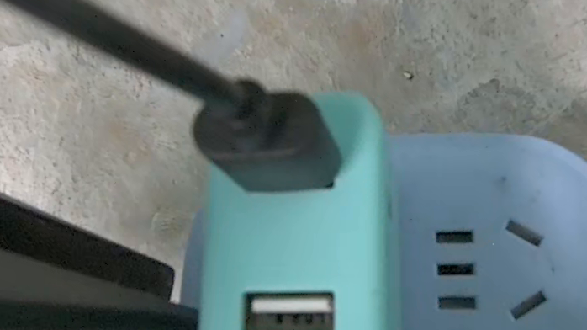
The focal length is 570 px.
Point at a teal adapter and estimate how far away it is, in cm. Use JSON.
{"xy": [298, 264], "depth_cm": 7.5}
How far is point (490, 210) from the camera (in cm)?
11.7
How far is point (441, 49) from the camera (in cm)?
15.4
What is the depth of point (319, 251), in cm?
7.5
